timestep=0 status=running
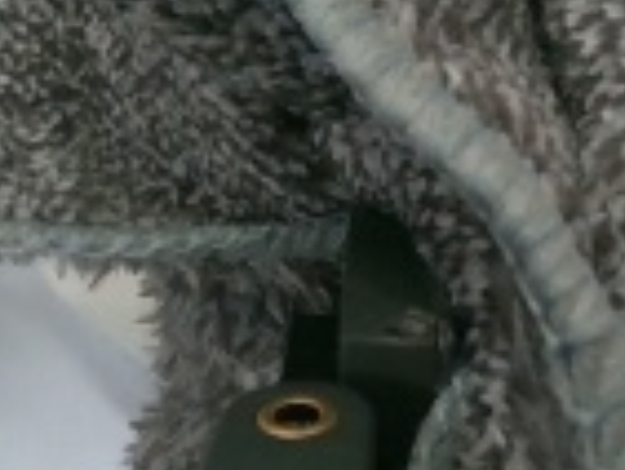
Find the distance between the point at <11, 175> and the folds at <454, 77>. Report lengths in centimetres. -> 6 centimetres
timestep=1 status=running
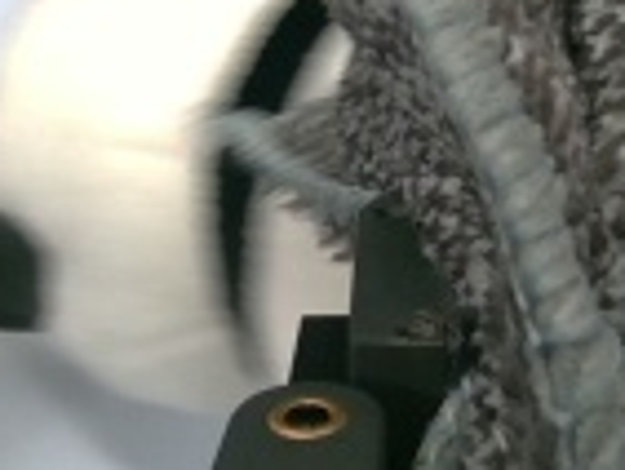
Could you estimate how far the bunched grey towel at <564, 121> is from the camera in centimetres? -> 8 centimetres
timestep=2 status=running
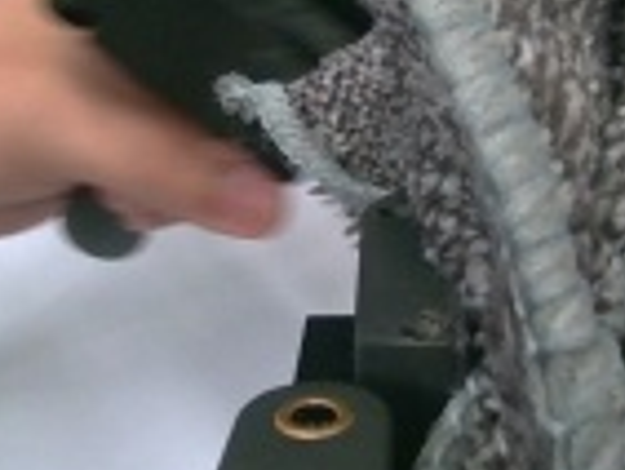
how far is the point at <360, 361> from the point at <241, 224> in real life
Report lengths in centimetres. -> 13 centimetres
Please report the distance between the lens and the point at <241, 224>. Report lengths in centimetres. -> 21 centimetres
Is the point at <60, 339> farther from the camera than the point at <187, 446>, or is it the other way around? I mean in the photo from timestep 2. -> The point at <60, 339>
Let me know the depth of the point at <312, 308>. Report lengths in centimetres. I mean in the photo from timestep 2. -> 32 centimetres
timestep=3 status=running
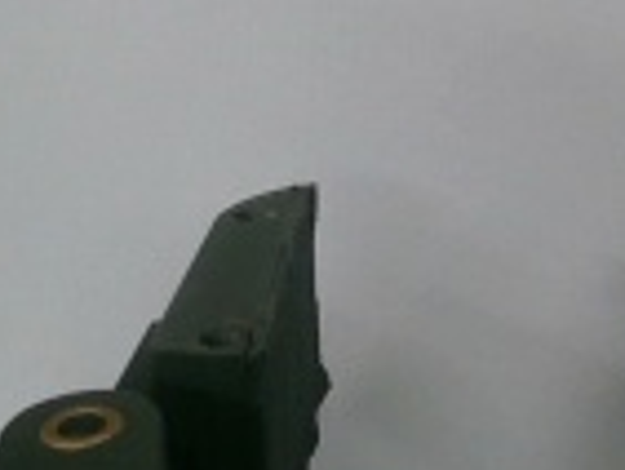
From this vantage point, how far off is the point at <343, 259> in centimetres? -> 13 centimetres
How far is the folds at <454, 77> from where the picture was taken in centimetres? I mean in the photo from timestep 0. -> 8 centimetres
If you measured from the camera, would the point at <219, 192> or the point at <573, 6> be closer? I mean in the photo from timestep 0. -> The point at <573, 6>
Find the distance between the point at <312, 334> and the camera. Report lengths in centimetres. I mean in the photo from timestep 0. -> 9 centimetres
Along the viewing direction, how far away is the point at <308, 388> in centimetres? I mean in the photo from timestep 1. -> 8 centimetres
